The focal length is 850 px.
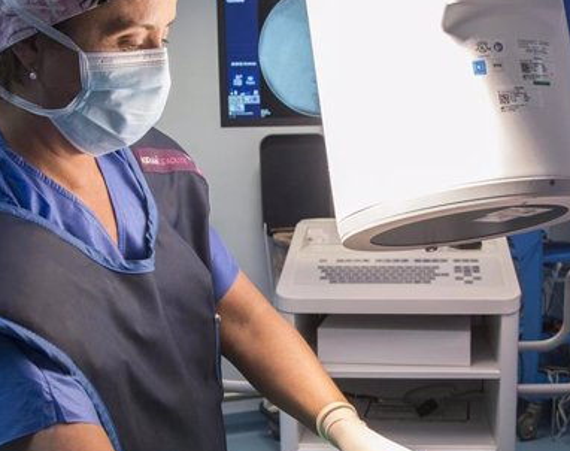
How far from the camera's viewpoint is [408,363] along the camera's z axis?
198 cm

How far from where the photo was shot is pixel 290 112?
12.2ft

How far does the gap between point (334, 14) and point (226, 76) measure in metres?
2.95

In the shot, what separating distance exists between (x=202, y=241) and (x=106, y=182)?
185 mm

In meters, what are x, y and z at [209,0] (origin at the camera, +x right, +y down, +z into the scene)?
(-0.32, -0.95, 3.67)

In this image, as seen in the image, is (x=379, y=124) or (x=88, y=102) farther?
(x=88, y=102)

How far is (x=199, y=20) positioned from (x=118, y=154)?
246 centimetres

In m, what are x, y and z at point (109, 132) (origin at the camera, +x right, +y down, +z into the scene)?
(-0.23, -0.12, 1.14)

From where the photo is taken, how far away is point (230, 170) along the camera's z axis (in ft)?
12.3

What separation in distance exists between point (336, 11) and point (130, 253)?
1.78 ft

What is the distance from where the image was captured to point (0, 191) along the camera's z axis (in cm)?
104

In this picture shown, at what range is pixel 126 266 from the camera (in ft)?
3.70

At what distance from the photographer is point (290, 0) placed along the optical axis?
3653 millimetres

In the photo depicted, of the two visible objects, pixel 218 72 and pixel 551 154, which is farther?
pixel 218 72

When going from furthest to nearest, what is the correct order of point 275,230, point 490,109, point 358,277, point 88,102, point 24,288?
1. point 275,230
2. point 358,277
3. point 88,102
4. point 24,288
5. point 490,109

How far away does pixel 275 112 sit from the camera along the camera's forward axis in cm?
372

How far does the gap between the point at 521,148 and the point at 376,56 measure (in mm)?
149

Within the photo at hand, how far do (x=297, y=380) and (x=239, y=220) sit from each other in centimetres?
242

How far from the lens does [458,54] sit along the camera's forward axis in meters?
0.75

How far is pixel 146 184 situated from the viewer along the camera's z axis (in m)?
1.31

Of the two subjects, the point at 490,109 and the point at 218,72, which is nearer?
the point at 490,109

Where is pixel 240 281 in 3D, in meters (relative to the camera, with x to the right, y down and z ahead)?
(-0.07, 0.09, 1.42)

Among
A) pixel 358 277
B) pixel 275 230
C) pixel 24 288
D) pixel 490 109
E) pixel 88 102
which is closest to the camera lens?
pixel 490 109
